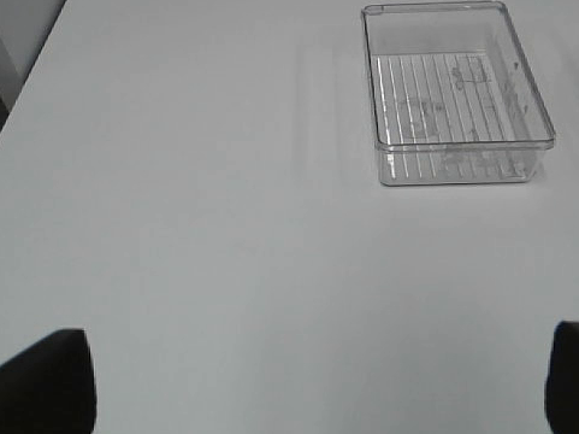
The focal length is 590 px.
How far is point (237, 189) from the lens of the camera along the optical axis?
1.559ft

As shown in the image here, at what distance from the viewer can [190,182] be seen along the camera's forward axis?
482 millimetres

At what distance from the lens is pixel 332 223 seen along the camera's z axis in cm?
44.9

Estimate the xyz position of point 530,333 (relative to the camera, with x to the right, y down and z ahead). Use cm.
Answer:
(15.7, 7.6, 38.3)

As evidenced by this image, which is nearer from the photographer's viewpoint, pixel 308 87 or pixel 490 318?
pixel 490 318

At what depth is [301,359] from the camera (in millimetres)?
379

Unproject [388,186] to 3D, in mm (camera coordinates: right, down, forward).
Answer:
(79, -25, 471)

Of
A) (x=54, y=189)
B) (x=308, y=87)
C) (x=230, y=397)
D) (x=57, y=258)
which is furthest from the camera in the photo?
(x=308, y=87)

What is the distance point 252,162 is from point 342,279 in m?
0.136

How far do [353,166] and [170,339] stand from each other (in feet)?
0.657

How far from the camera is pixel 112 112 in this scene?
1.773ft

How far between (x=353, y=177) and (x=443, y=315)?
139mm

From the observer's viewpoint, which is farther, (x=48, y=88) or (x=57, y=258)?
(x=48, y=88)

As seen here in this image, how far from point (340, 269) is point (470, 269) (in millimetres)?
92

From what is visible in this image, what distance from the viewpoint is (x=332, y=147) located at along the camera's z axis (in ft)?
1.645

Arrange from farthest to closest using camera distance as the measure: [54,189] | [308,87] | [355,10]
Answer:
[355,10] → [308,87] → [54,189]

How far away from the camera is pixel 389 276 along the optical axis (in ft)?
1.367

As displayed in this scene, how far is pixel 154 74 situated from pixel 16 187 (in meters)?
0.167

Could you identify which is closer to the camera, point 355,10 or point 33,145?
point 33,145

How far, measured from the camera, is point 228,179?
0.483 metres

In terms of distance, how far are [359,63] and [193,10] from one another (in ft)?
0.644

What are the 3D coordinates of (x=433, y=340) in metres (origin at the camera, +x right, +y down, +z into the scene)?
(0.094, 0.080, 0.382)

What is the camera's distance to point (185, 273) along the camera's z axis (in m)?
0.426
